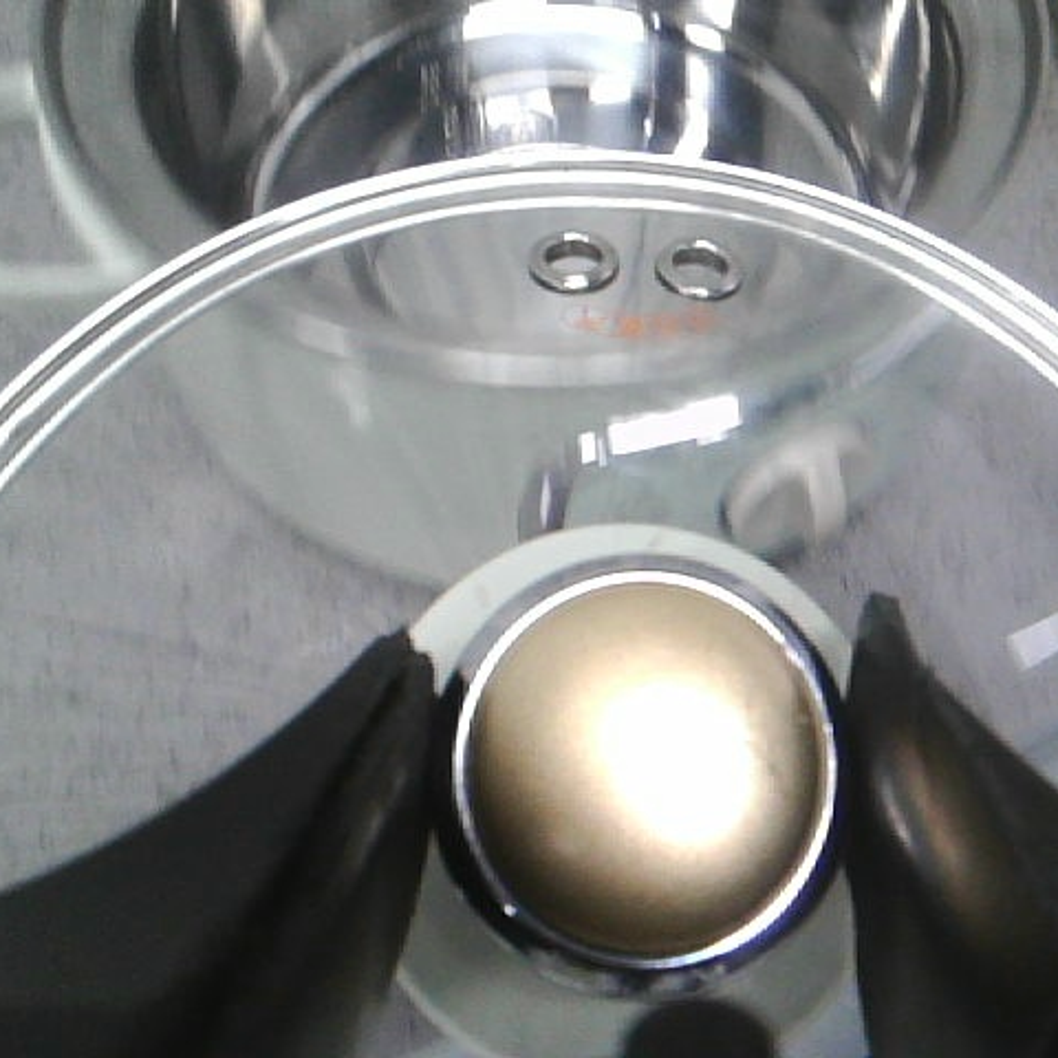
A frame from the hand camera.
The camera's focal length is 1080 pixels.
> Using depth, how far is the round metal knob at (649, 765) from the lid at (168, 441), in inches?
Around 11.5 inches
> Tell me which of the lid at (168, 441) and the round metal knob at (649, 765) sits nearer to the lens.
The round metal knob
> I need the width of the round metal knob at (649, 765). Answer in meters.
Around 0.037 meters
